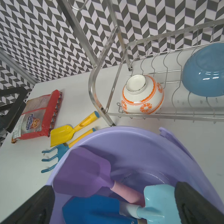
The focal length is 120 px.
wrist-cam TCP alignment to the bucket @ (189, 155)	8.1 cm to the right, 0.1 cm up.
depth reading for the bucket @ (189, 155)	12.6 cm.
